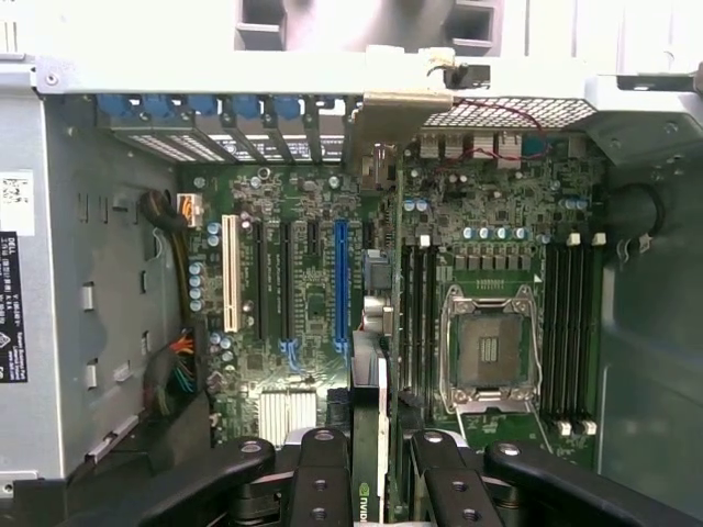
Query: Let me know the depth of the surface at 438,275.
Result: Close to 33 cm.
Query: What's the z-distance of the surface at 166,237 from the camera?
Result: About 30 cm from the camera.
Query: How far back from the lens is the surface at 601,382?
Result: 34 cm from the camera.
Query: Estimate how far from the lens the surface at 321,132 is.
Result: That's 23 cm.
